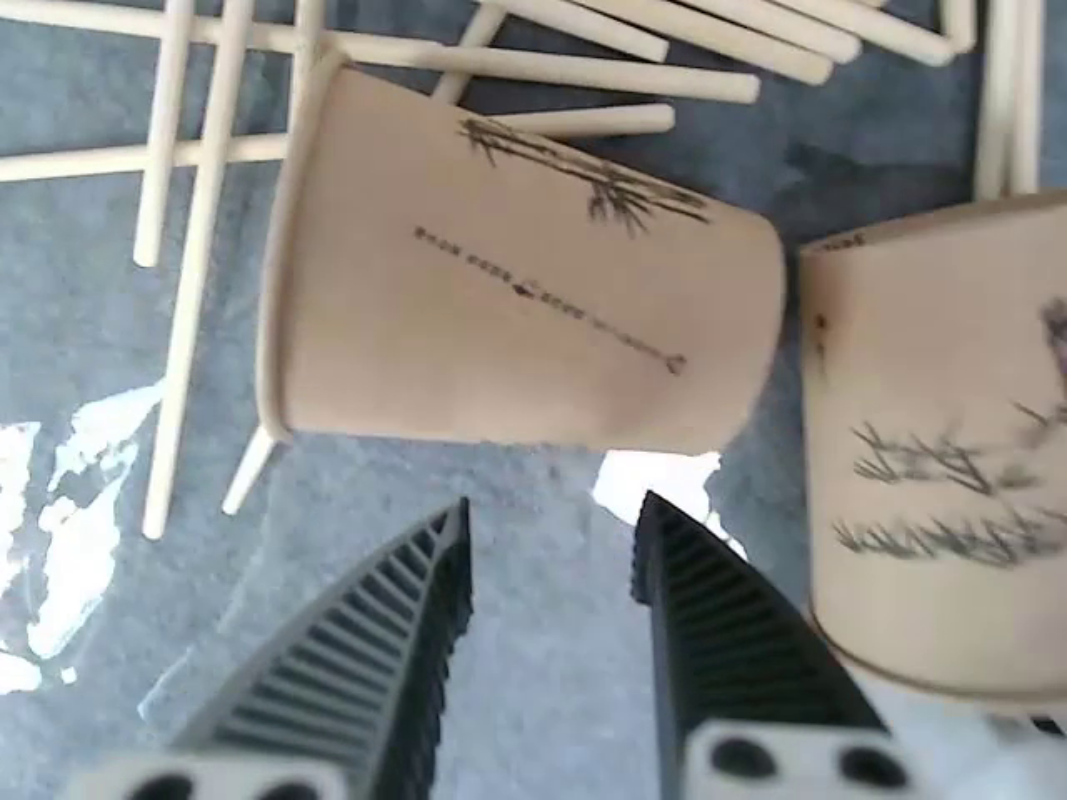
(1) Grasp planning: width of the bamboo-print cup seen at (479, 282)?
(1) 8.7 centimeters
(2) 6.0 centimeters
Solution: 2
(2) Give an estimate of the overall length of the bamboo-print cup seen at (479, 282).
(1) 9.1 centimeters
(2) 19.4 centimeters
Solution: 1
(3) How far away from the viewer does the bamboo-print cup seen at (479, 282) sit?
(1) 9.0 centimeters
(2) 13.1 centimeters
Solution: 2
